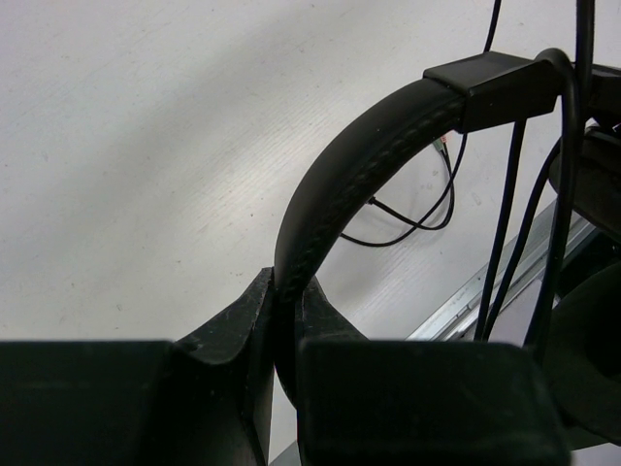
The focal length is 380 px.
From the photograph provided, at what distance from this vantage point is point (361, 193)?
96 mm

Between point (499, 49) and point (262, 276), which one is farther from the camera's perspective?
point (499, 49)

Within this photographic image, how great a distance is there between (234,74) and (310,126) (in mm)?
88

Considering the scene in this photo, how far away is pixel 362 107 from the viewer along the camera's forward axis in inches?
14.89

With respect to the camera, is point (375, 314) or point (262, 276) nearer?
point (262, 276)

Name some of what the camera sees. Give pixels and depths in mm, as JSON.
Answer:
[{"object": "padded headband", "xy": [340, 184], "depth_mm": 97}, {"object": "metal rail", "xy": [469, 308], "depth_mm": 388}]

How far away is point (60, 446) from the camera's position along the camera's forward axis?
0.029m

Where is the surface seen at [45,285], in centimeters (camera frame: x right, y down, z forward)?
(-22.9, 4.4, 33.5)

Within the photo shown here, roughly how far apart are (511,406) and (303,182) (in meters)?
0.091

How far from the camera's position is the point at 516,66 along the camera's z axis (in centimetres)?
9.2

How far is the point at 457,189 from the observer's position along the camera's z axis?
15.32 inches

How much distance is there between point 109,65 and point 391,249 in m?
0.317

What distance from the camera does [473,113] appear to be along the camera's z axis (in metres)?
0.091

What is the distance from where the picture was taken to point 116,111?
0.347 m

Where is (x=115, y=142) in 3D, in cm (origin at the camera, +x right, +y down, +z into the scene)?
(-17.1, -8.6, 34.6)

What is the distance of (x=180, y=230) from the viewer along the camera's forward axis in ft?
1.155

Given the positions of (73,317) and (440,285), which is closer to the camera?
(73,317)

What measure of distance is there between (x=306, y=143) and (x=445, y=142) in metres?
0.144
